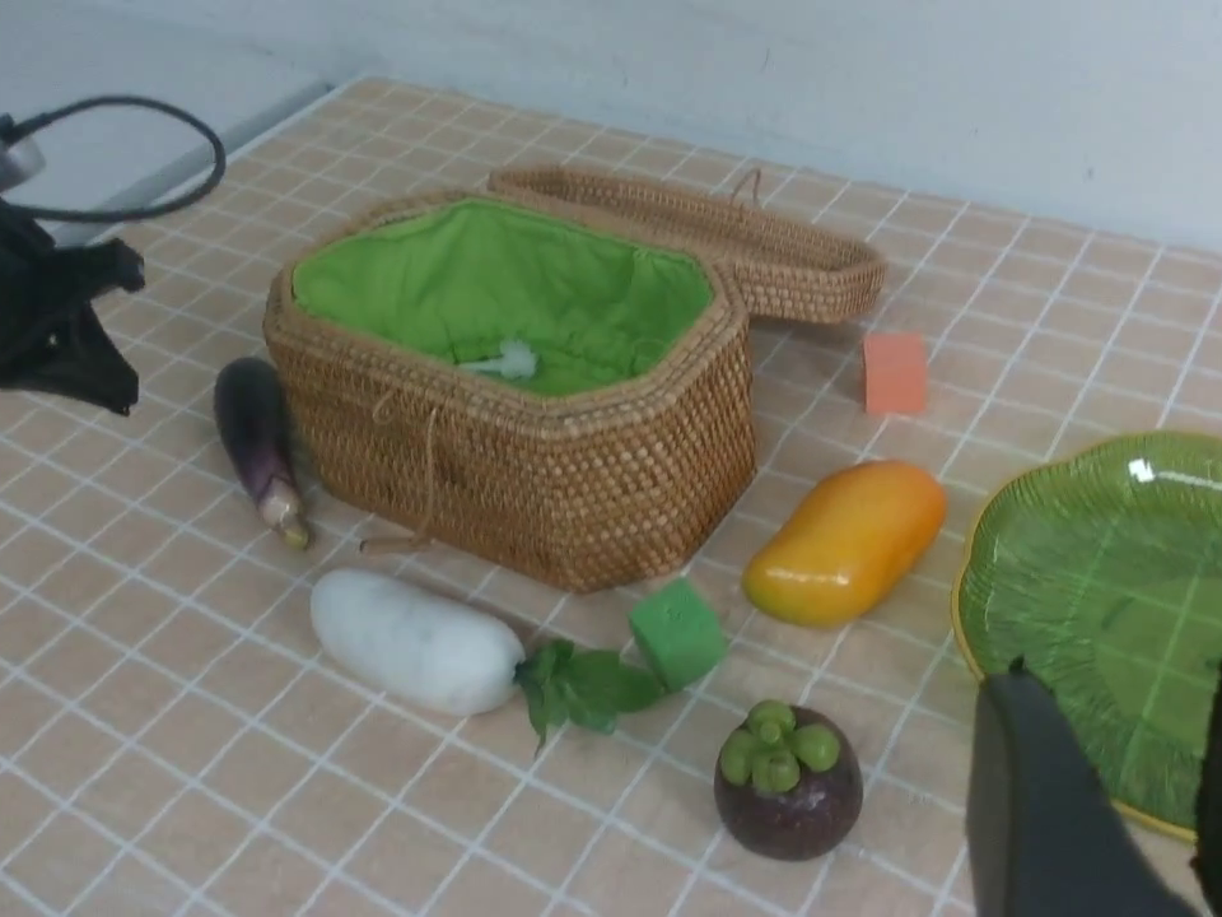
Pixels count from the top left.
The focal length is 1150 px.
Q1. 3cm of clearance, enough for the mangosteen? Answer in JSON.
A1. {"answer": false}

